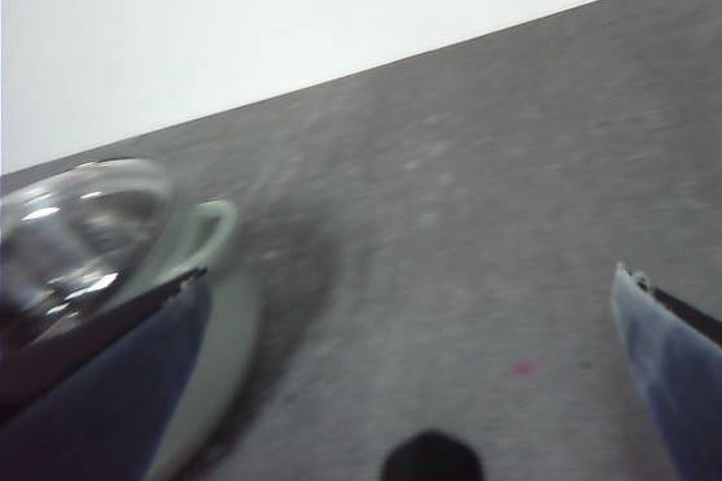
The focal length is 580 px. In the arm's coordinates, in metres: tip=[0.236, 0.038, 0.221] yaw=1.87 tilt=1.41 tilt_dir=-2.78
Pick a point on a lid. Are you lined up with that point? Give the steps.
Lid: pixel (82, 227)
Where the gripper would land if lowered vertically: below the picture
Gap right in the picture ≈ -0.313 m
Gap up in the picture ≈ 0.269 m
Picture right, in the arm's axes = (cos(yaw), sin(yaw)) = (cos(1.87), sin(1.87)) = (-0.295, 0.956)
Picture up, in the arm's axes = (-sin(yaw), cos(yaw)) = (-0.956, -0.295)
Move = gap right × picture right + gap up × picture up = -0.313 × (-0.295, 0.956) + 0.269 × (-0.956, -0.295) = (-0.165, -0.379) m
Goal = tip + move = (0.236, 0.038) + (-0.165, -0.379) = (0.071, -0.341) m
Distance to move = √((-0.165)² + (-0.379)²) = 0.413 m
Lined up (within 0.02 m)? 0.413 ≥ 0.02, so no
